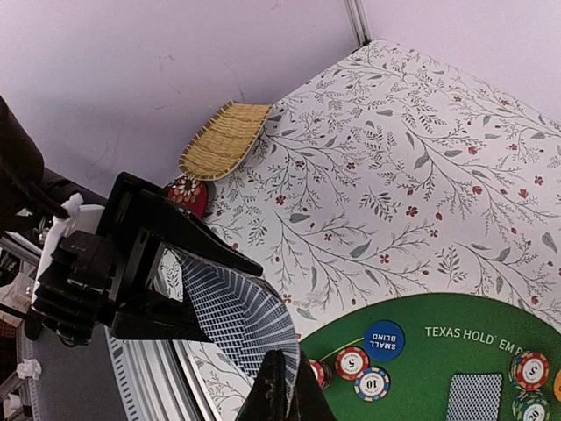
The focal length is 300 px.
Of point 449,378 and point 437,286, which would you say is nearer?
point 449,378

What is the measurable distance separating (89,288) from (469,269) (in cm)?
38.0

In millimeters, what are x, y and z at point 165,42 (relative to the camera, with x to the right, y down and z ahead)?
(-227, -324, 489)

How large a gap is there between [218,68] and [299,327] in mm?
526

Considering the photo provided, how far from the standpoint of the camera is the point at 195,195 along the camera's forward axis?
55.4cm

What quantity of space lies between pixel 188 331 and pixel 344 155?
391 millimetres

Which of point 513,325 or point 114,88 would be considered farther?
point 114,88

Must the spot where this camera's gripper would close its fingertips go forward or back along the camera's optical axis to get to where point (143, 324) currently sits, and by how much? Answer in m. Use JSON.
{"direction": "forward", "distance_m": 0.060}

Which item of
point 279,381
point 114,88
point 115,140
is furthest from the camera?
point 115,140

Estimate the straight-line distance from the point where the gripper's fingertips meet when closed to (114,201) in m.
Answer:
0.13

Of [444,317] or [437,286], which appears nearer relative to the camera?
[444,317]

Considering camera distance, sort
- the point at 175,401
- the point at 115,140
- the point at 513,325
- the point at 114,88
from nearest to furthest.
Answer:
the point at 513,325
the point at 175,401
the point at 114,88
the point at 115,140

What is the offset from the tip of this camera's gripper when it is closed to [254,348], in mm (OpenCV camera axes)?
(-14, 12, 34)

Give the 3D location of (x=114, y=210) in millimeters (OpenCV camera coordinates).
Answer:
(-97, 0, 155)

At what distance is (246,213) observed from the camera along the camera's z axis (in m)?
0.49

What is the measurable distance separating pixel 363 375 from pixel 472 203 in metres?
0.27

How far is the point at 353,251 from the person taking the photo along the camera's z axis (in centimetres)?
39.2

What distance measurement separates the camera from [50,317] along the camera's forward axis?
0.246 ft

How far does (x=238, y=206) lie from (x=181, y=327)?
356mm

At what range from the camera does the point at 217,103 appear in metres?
0.64

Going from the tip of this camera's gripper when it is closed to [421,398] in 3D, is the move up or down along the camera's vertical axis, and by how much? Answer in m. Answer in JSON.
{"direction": "down", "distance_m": 0.158}

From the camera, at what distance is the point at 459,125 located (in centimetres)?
42.5

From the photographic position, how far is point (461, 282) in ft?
1.02

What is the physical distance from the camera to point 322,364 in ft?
1.00

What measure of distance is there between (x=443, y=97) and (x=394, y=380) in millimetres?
469

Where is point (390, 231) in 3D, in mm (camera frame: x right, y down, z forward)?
(146, 31, 385)

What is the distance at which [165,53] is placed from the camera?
503mm
